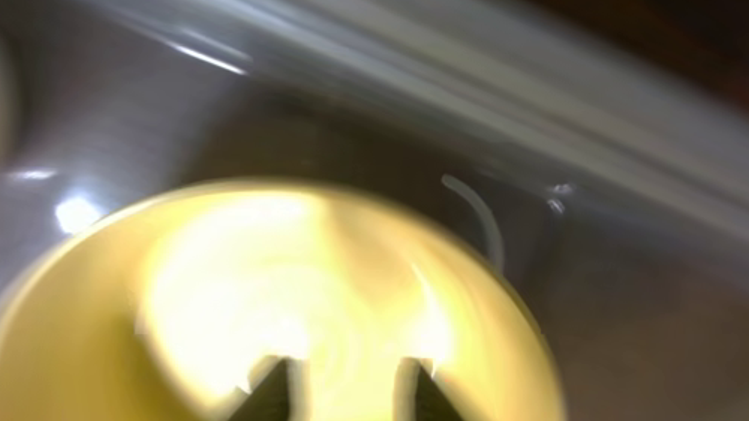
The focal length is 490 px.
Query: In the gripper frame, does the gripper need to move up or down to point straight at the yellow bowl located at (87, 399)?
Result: down
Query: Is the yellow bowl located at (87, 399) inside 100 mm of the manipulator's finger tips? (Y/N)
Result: Y
